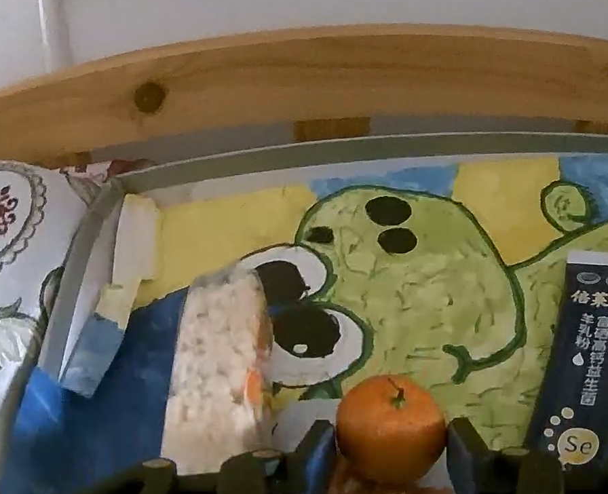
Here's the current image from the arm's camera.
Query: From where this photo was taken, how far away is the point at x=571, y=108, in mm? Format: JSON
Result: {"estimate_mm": 277}
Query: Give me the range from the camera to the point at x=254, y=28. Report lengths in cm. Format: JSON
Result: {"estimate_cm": 32.5}
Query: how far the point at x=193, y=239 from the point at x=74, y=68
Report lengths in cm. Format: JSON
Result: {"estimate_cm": 14.0}
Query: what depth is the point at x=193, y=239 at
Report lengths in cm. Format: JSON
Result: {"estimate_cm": 28.1}
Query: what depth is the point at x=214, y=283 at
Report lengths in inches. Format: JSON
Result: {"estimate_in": 8.0}
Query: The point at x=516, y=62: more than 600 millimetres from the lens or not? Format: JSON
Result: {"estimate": false}
